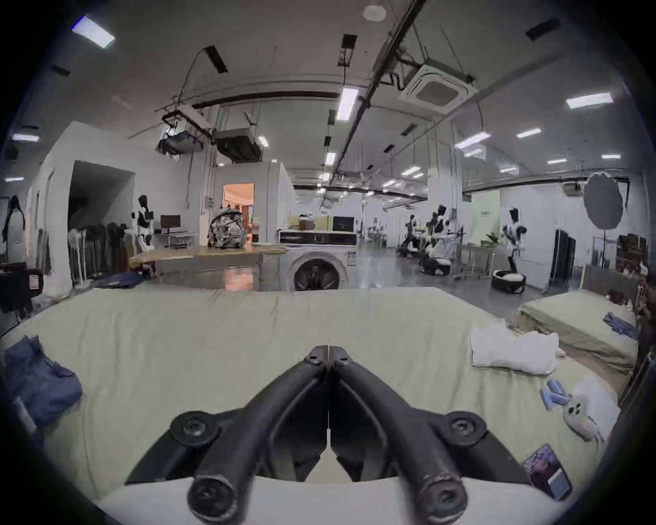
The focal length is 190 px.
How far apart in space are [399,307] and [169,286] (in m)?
1.139

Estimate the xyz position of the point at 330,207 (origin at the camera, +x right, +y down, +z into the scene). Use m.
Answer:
(0.106, -2.238, 7.765)

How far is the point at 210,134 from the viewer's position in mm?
4357

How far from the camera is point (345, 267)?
147.4 cm

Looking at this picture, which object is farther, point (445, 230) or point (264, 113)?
point (264, 113)

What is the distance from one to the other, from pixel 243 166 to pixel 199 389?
22.832ft

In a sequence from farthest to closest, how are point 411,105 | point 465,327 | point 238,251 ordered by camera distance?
point 411,105 > point 238,251 > point 465,327

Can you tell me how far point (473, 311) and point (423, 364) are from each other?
46.8 cm

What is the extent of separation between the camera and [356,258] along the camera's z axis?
1474mm

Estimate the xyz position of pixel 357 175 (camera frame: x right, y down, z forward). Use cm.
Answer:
(122.4, -365.9, 756.3)

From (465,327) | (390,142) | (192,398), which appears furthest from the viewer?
(390,142)

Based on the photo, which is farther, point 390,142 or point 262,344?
point 390,142

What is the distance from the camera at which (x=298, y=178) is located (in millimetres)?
7583

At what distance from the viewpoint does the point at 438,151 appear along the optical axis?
17.610 feet

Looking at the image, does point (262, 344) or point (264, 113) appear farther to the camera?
point (264, 113)

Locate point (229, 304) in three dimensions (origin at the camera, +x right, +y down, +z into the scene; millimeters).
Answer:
(-392, 168, 700)

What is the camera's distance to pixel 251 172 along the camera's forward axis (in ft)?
18.882

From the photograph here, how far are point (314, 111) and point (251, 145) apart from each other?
2623mm

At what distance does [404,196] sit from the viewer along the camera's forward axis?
23.948 feet

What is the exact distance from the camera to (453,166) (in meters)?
5.412

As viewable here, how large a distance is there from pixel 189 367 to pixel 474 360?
2.241ft

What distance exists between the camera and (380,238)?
24.862 feet

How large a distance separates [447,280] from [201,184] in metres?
7.183
